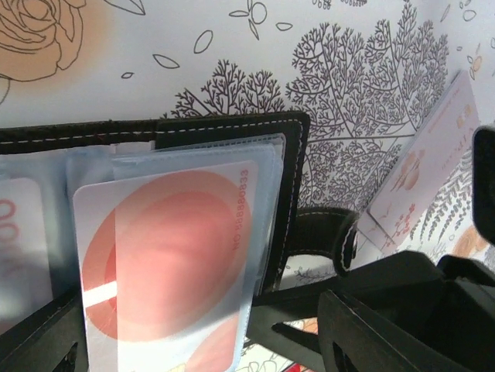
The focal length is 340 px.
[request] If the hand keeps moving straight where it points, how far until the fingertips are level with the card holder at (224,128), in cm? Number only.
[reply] 2.5
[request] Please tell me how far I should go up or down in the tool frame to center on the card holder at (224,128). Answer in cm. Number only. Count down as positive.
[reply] -4.5
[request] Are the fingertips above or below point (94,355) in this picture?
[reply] Above.
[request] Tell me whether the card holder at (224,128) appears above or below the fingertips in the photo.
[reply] Above.
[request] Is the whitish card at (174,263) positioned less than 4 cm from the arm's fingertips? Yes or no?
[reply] Yes.
